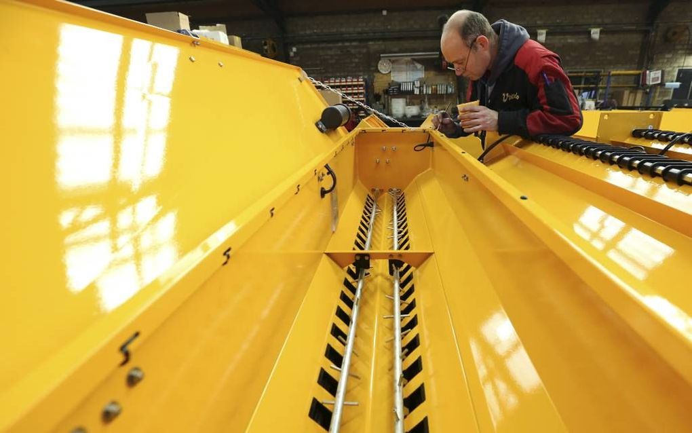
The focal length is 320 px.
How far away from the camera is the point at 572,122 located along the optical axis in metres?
1.64

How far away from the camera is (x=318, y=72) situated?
28.9 ft

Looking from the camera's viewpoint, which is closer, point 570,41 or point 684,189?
point 684,189

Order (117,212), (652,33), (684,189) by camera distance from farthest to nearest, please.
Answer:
(652,33), (684,189), (117,212)

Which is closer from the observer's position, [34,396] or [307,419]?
[34,396]

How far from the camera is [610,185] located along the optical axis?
0.94 meters

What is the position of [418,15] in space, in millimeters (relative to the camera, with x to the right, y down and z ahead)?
(1835, -5062, 8172)

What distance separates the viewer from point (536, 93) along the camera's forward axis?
171 centimetres

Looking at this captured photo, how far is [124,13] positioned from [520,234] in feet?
34.0

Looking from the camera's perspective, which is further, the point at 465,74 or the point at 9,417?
the point at 465,74

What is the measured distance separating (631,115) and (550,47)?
24.4ft

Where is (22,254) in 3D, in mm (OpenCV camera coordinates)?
(-409, 48, 410)

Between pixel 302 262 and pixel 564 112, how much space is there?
149 centimetres

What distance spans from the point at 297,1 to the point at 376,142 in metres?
7.02

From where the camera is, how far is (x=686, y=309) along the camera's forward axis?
19.0 inches

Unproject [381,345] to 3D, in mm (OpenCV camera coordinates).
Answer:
(123, 445, 1119)

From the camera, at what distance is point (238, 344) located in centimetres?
70

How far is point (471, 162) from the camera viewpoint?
1309 millimetres

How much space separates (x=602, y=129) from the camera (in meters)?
2.52

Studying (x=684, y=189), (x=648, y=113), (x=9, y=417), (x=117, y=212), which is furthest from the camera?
(x=648, y=113)

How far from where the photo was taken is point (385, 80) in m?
8.66

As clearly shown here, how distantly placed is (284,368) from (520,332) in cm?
61

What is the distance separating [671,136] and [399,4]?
751 centimetres
